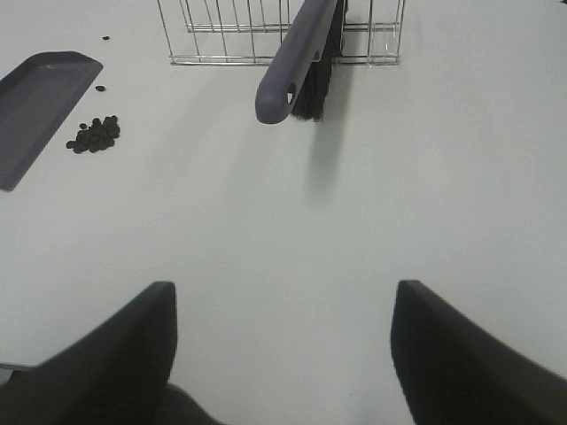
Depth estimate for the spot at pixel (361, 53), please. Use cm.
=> It's 57.9 centimetres away.
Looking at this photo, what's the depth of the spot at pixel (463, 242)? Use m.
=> About 0.385 metres.
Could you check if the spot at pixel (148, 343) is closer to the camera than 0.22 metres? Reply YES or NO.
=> YES
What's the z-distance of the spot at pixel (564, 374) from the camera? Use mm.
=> Roughly 311 millimetres.
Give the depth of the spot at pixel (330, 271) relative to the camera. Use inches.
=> The spot at pixel (330, 271) sits about 14.8 inches away.
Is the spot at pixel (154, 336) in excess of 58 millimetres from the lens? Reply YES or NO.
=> YES
